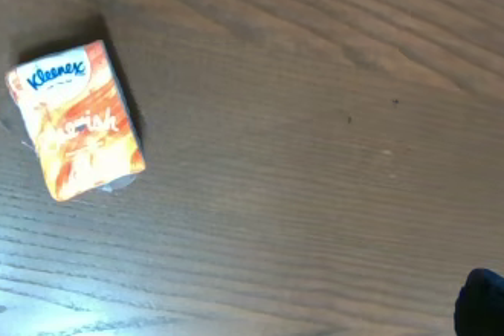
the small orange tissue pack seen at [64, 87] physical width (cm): 5.2
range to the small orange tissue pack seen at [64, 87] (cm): 25.6
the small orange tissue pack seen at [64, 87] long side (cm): 7.4
